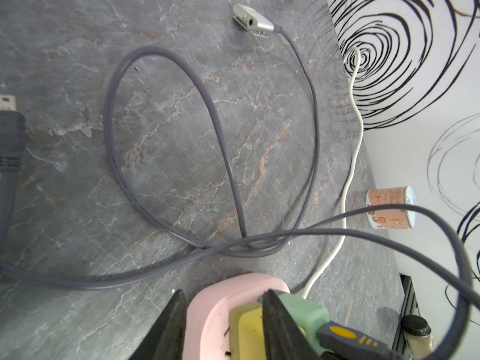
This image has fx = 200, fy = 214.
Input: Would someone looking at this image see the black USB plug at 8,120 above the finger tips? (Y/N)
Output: Y.
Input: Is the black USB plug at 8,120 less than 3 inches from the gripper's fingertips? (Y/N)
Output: N.
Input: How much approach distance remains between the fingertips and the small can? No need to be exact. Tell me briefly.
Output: Estimated 10 inches.
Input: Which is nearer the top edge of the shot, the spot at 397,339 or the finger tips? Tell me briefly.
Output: The finger tips are closer to the top edge than the spot at 397,339.
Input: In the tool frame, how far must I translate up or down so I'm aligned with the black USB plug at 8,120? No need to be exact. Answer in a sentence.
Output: You'd move 3 inches up.
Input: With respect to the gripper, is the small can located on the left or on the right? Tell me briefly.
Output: Right, as far as I can tell.
